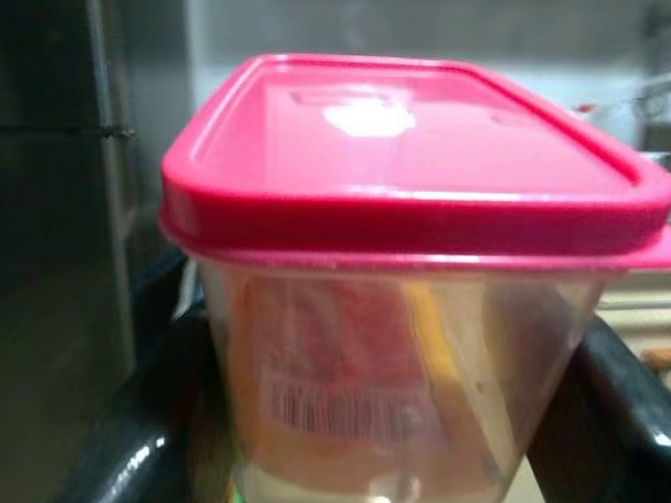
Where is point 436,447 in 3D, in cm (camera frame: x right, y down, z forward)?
(1.6, 3.2, 7.6)

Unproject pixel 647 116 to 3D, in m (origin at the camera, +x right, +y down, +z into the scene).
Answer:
(0.623, -0.270, 0.926)

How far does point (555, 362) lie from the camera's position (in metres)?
0.063

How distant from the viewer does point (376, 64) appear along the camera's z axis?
0.348 feet

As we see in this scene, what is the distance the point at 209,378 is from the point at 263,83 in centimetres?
5.9

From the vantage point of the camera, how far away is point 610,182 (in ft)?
0.194

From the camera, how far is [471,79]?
103 millimetres

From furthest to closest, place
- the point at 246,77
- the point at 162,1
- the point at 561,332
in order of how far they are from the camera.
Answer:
the point at 162,1, the point at 246,77, the point at 561,332

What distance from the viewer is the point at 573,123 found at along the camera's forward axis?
0.242ft

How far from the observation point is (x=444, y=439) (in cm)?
7.5

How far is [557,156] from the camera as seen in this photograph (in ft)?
0.213

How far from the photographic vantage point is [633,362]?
64mm

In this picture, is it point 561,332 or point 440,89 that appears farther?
point 440,89

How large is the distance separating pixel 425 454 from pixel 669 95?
1108mm

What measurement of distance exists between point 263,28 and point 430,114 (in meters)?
0.917

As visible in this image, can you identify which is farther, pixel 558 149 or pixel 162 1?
pixel 162 1

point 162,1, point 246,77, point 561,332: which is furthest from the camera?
point 162,1

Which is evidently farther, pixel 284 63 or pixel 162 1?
pixel 162 1

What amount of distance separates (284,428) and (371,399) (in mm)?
15

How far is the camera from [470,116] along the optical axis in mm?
78

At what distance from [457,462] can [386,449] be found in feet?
0.040

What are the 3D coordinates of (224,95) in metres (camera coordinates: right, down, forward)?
(-0.019, -0.027, 0.082)
